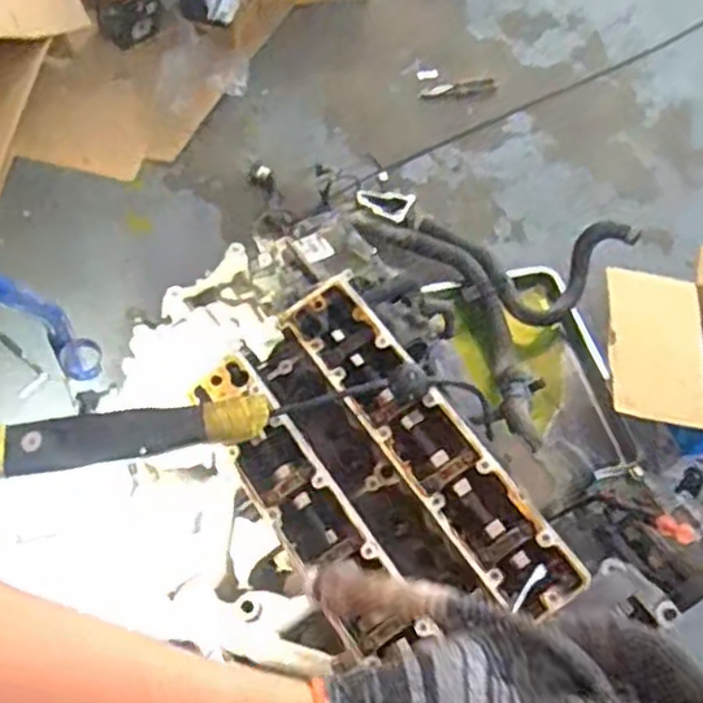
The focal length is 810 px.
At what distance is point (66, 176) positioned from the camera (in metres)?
1.902

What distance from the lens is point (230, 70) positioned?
2150mm

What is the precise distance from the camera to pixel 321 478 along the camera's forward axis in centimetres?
88.6

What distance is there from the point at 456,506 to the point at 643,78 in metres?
1.883

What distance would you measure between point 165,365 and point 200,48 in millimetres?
1210

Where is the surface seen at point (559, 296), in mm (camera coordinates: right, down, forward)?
(453, -118, 1833)

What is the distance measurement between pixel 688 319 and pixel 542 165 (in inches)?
26.00

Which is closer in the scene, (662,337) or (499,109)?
(662,337)

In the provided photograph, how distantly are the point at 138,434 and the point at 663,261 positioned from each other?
1.498 m

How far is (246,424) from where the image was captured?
34.08 inches

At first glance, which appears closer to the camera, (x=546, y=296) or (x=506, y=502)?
(x=506, y=502)

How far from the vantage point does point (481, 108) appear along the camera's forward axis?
222.3cm

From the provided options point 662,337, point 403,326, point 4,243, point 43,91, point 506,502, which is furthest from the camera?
point 43,91

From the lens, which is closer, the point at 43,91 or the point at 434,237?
the point at 434,237

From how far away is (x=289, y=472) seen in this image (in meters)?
0.909

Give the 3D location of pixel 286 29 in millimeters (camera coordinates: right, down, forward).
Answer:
(-183, -888, 2290)

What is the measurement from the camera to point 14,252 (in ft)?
5.906

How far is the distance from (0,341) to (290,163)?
82.6 centimetres

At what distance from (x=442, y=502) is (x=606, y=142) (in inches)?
60.84

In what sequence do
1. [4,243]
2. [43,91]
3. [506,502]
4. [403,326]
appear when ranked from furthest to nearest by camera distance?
[43,91]
[4,243]
[403,326]
[506,502]

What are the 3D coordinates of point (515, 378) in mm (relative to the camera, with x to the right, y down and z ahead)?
(305, 53, 1555)

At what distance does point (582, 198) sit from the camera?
206.7 cm

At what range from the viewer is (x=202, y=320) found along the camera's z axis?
126.7 cm
